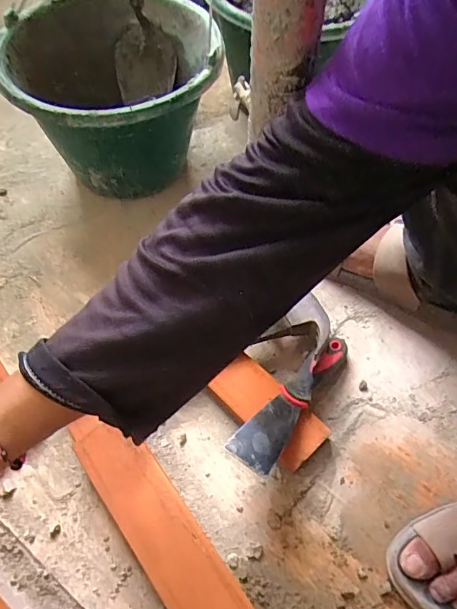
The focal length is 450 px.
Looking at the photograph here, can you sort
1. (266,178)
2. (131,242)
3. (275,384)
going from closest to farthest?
1. (266,178)
2. (275,384)
3. (131,242)

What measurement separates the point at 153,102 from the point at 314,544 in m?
0.469

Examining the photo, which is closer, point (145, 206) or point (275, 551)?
point (275, 551)

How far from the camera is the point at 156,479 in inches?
15.96

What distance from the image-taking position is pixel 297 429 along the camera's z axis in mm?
450

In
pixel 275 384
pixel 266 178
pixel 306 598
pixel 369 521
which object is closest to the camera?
pixel 266 178

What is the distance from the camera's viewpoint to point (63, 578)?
0.391m

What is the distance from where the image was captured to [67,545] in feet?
1.335

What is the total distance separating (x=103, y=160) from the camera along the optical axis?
54.6 cm

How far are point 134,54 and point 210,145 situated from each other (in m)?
0.160

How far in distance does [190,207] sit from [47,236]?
38.8 cm

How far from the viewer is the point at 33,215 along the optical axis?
2.012 feet

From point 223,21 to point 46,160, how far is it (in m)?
0.310

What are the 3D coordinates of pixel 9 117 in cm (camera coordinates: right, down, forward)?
(-34.1, -29.0, 70.6)

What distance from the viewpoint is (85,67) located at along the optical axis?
2.023ft

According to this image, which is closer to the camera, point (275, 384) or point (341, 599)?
point (341, 599)

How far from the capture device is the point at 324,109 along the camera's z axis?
0.791 feet

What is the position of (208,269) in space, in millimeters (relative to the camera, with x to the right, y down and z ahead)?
(-12, -21, 267)

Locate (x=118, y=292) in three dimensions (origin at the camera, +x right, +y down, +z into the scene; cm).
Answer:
(-7.0, -0.7, 28.4)

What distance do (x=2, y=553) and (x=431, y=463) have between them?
43.7 centimetres

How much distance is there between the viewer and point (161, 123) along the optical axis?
0.508m

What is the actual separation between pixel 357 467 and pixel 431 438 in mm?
90

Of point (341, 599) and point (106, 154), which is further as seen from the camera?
point (106, 154)
